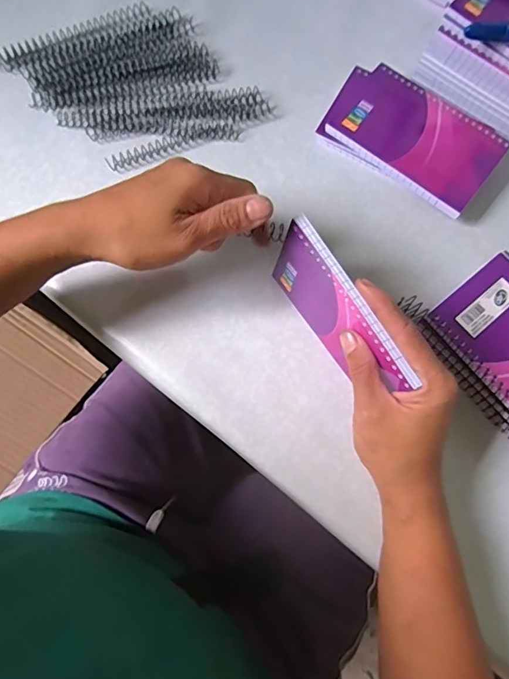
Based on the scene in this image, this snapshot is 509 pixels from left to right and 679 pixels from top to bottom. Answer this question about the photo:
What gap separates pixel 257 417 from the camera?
338 mm

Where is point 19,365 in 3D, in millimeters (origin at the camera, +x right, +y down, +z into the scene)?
(-257, 29, 506)

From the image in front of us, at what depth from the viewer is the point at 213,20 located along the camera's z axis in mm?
423

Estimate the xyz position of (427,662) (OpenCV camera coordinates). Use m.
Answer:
(0.097, 0.183, 0.258)

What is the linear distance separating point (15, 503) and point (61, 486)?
0.138 ft

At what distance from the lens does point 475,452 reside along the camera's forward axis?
33.3cm

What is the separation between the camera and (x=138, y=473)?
0.451m

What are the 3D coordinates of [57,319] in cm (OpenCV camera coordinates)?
(-22.0, -2.3, 51.6)

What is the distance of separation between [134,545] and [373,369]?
23.9 cm

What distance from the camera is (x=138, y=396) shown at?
0.488 meters

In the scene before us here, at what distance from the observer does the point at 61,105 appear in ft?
1.320

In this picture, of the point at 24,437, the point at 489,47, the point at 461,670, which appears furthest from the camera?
the point at 24,437

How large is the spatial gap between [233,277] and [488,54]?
0.850 feet

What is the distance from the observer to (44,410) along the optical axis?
20.63 inches

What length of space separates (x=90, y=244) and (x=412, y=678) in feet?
1.022

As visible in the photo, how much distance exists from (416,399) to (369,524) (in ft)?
0.356

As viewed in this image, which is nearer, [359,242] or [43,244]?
[43,244]

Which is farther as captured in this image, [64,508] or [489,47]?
[64,508]

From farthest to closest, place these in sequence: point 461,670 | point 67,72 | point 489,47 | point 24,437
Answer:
point 24,437
point 67,72
point 489,47
point 461,670

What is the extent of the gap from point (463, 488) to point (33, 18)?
0.547m

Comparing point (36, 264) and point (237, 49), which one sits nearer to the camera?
point (36, 264)

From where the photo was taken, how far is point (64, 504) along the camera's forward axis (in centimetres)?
41.4

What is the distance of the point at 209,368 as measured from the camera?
0.346 meters
